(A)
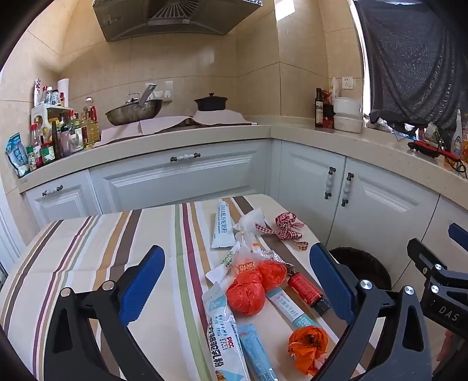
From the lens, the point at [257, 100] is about 102.1 centimeters away.
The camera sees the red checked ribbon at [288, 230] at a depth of 32.8 centimeters.
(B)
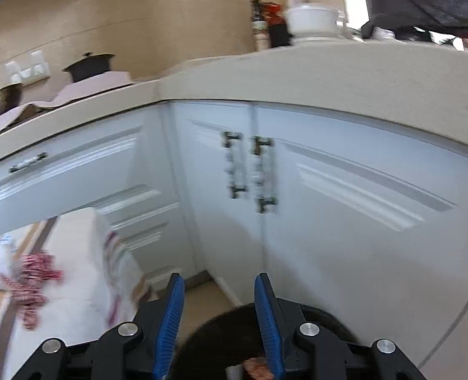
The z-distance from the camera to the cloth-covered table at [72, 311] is 18.4 centimeters.
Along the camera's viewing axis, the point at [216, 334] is 35.8 centimeters out.
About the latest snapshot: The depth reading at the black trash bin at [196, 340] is 33.8 centimeters.
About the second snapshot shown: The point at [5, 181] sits 49.9 centimeters from the camera.
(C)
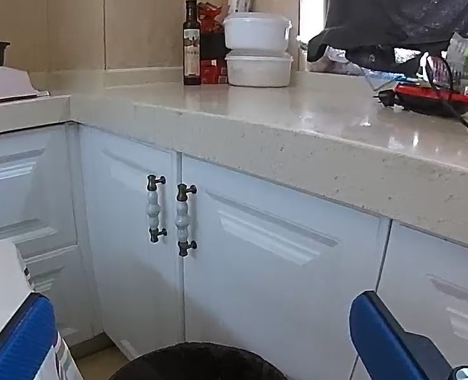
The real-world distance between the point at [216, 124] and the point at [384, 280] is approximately 27.0 centimeters.
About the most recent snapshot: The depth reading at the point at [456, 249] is 32.3 centimeters.
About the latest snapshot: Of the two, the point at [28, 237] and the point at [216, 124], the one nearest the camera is the point at [216, 124].
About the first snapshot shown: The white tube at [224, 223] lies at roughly 35.5 centimeters from the camera.
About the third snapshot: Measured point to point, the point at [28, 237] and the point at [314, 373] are 72.1 centimeters apart.
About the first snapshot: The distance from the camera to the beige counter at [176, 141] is 61.9 centimeters.
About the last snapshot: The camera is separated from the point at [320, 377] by 48.3 centimeters.
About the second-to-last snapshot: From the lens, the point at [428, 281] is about 18.6 centimeters away.
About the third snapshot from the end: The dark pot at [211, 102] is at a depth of 87.7 centimeters.
